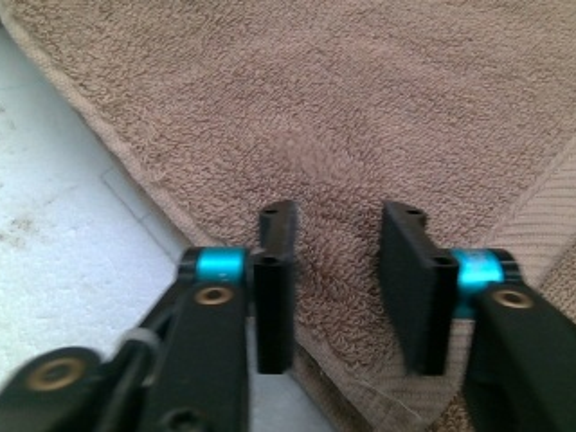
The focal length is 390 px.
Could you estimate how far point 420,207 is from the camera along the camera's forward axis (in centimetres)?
11.1

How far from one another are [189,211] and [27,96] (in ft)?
0.32

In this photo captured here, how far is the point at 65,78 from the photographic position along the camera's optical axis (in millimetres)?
134

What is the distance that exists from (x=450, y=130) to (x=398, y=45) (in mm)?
52

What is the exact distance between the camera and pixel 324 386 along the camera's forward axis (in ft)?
0.28

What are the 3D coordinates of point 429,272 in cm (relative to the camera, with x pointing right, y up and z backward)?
(2.6, -1.0, -7.1)

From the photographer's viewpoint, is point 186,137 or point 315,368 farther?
point 186,137

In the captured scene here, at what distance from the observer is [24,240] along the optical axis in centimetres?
12.1

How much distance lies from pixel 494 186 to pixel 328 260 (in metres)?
0.06

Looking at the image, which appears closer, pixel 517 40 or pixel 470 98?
pixel 470 98

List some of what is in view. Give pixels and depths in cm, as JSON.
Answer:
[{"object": "mat", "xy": [278, 132], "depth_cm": 12.6}]

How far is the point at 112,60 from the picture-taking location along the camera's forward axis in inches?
5.67

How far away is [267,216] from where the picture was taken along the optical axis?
0.296 feet

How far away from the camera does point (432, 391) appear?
83 mm

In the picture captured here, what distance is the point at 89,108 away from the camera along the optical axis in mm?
125

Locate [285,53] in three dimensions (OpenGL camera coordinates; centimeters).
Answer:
(-0.1, 6.5, -15.5)

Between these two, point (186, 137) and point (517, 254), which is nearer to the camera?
point (517, 254)

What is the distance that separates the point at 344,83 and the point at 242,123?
0.04 metres
